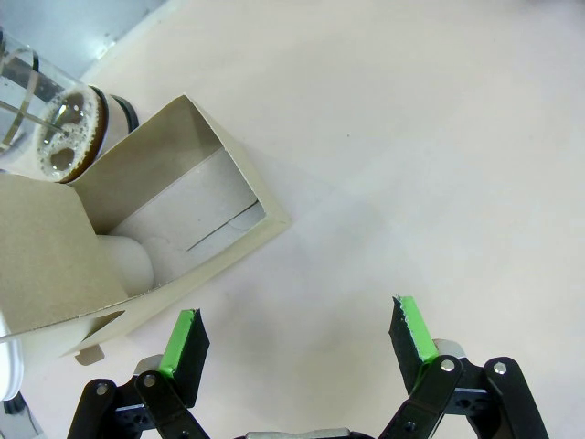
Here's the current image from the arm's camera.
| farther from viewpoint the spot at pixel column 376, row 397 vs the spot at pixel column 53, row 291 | the spot at pixel column 376, row 397 |
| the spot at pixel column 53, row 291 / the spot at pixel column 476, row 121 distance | 30.2 cm |
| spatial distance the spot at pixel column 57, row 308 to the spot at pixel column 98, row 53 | 30.9 cm |
